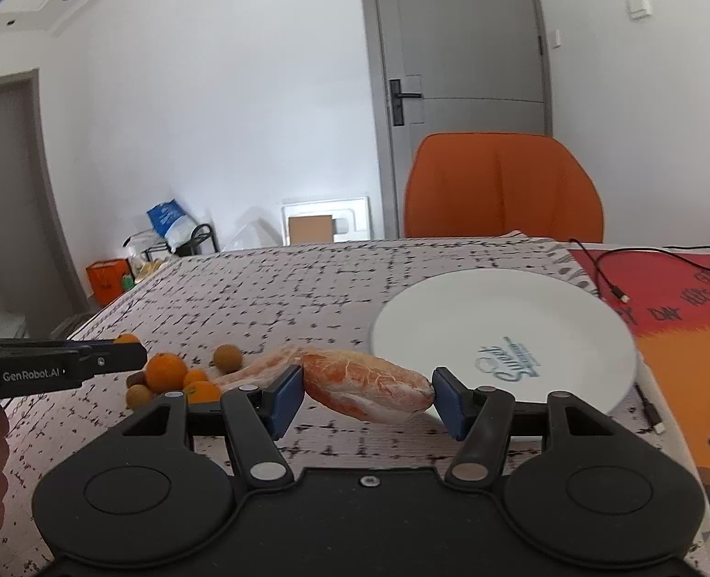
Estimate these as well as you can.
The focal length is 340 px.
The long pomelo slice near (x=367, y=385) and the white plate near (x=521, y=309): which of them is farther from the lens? The white plate
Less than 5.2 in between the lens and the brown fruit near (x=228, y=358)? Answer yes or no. No
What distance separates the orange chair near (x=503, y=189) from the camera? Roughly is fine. 28 in
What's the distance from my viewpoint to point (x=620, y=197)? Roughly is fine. 35 in
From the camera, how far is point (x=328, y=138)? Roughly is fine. 63 in
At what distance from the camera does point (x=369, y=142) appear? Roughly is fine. 62 in
